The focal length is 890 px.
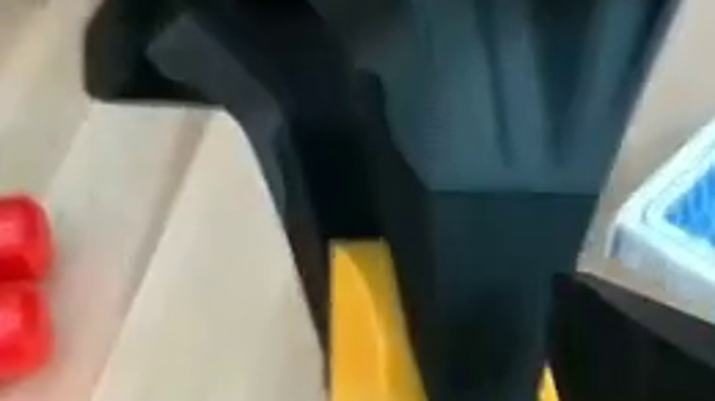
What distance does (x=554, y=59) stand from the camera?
122 millimetres

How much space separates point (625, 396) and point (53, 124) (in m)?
0.256

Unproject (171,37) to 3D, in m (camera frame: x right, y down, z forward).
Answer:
(-0.033, -0.029, 0.157)

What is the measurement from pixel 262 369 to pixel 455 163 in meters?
0.144

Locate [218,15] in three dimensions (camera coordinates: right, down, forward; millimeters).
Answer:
(-24, -32, 153)

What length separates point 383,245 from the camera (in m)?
0.136

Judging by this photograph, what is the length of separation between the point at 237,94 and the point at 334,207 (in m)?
0.026

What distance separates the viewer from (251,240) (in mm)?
272

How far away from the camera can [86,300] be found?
26.4cm

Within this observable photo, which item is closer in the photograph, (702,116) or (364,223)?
(364,223)

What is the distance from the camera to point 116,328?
25.7 cm

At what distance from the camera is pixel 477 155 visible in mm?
117

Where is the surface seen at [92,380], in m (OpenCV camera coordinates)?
(-0.075, 0.051, 0.247)

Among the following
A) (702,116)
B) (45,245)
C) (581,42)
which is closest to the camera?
(581,42)

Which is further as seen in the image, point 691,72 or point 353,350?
point 691,72

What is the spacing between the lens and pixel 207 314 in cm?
25.7

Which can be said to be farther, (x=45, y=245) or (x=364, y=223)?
(x=45, y=245)

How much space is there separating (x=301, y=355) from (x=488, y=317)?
5.22 inches

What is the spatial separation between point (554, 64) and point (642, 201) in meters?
0.134

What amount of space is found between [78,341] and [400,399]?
15.6 centimetres

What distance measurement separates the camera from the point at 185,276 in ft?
0.872

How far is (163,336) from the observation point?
25.4 cm

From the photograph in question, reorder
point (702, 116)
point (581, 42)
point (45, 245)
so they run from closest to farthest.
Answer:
point (581, 42)
point (45, 245)
point (702, 116)
